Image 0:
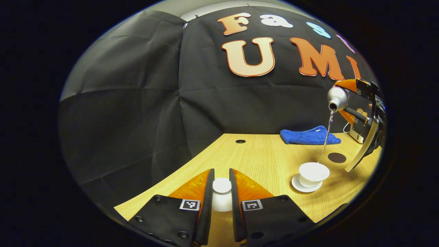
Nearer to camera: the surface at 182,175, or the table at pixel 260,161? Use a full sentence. In the comparison between the surface at 182,175 and the table at pixel 260,161, the closer to the camera is the surface at 182,175.
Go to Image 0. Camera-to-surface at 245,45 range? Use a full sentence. Along the camera's viewing axis, the surface at 245,45 is 49.9 cm out.
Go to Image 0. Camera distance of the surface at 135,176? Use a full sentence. The image puts the surface at 135,176 at a depth of 34.7 cm.
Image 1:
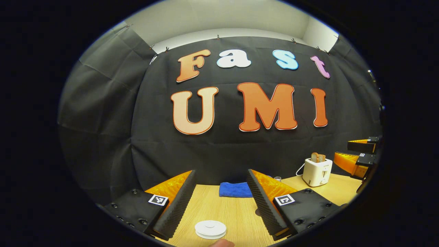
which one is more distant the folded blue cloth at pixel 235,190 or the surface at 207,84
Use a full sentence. From the camera's viewpoint, the farther of the folded blue cloth at pixel 235,190 and the surface at 207,84 is the surface at 207,84.
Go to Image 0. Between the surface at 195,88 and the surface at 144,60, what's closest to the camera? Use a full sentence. Looking at the surface at 195,88 and the surface at 144,60, the camera sits closer to the surface at 144,60.
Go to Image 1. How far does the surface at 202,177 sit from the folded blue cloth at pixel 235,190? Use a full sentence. The 3D distance between the folded blue cloth at pixel 235,190 and the surface at 202,177 comes to 23.1 cm.
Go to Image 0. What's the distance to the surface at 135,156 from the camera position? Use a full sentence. The range from the camera to the surface at 135,156 is 37.1 cm.
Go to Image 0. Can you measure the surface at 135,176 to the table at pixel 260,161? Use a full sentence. distance from the surface at 135,176 to the table at pixel 260,161 is roughly 56.3 cm
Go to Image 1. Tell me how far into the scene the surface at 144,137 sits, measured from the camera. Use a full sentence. Looking through the camera, the surface at 144,137 is about 62.4 cm away.
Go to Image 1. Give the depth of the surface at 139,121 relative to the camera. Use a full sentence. Looking through the camera, the surface at 139,121 is about 63.2 cm away.
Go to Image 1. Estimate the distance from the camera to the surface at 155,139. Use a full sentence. Looking through the camera, the surface at 155,139 is about 64.2 cm away.
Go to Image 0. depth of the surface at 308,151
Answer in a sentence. The camera's distance to the surface at 308,151 comes out to 35.7 cm.
